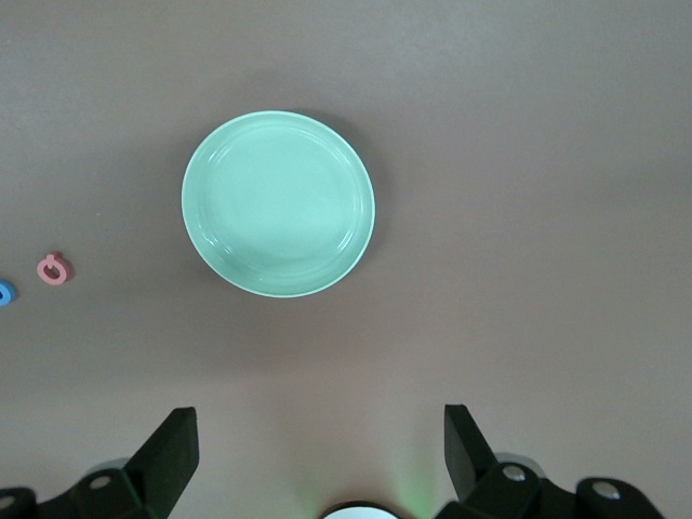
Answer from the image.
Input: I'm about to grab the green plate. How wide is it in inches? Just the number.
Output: 7.7
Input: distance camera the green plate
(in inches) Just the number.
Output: 17.6
